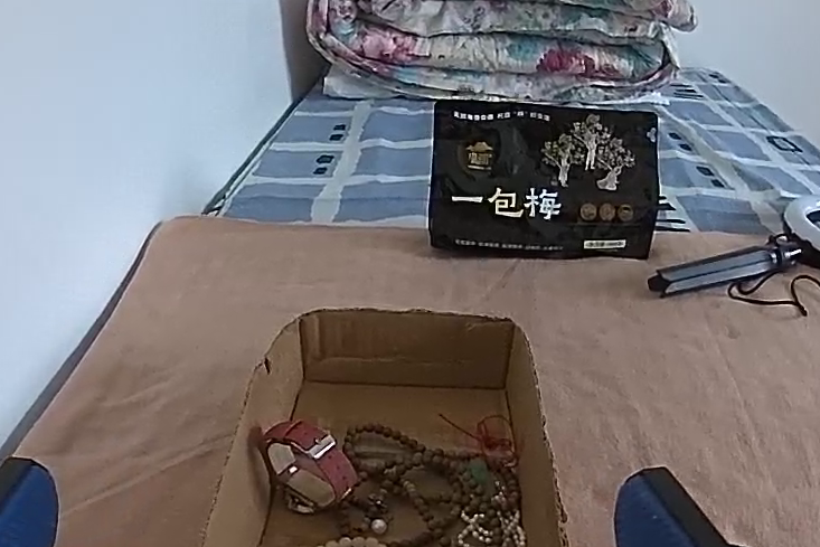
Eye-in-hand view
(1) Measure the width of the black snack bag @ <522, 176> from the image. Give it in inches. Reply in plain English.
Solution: The width across the black snack bag @ <522, 176> works out to 5.8 inches.
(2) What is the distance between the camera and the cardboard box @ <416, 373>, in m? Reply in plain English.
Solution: The range from the camera to the cardboard box @ <416, 373> is 0.505 metres.
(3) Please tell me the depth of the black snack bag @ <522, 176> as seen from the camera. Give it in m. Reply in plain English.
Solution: From the viewpoint of this photo, the black snack bag @ <522, 176> is 0.658 metres away.
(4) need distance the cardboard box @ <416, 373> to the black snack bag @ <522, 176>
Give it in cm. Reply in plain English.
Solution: The Euclidean distance from the cardboard box @ <416, 373> to the black snack bag @ <522, 176> measures 26.1 centimetres.
